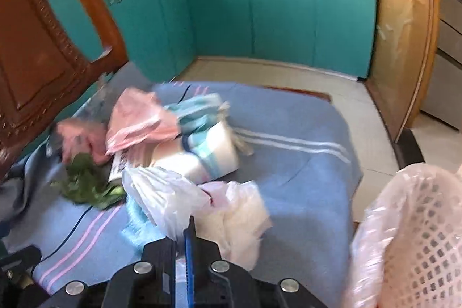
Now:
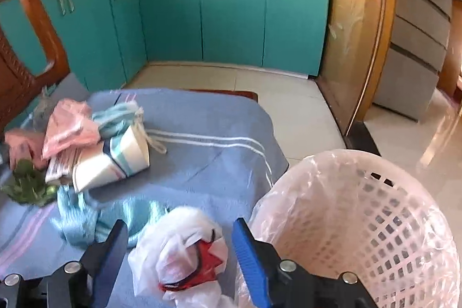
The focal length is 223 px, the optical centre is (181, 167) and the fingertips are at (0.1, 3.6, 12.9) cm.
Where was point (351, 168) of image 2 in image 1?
[429, 184]
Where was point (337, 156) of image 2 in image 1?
[422, 171]
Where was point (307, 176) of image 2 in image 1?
[402, 193]
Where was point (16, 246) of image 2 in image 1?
[70, 252]
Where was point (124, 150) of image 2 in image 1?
[215, 149]
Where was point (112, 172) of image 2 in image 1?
[198, 174]
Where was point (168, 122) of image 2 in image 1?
[249, 121]
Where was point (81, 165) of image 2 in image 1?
[157, 164]
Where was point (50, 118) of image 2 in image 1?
[115, 107]
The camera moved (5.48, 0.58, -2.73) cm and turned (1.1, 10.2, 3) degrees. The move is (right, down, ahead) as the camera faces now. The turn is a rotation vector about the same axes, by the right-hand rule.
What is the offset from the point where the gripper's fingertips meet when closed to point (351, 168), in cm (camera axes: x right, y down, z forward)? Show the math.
In image 1: (429, 184)
Lens distortion: too large to triangulate
Estimated depth ≈ 19.3 cm
Right of the camera ≈ 18.6 cm
Down from the camera ≈ 0.1 cm
Offset = (right, down, depth) − fingertips = (18.6, 0.1, 19.3) − (0.1, 3.6, 12.9) = (18.5, -3.5, 6.4) cm
Between the fingers? no
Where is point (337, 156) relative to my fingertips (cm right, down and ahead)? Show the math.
In image 1: (422, 171)
Lens distortion: too large to triangulate
Estimated depth ≈ 19.1 cm
Right of the camera ≈ 16.2 cm
Down from the camera ≈ -1.2 cm
Offset = (right, down, depth) − fingertips = (16.2, -1.2, 19.1) − (0.1, 3.6, 12.9) = (16.1, -4.8, 6.2) cm
Between the fingers? no
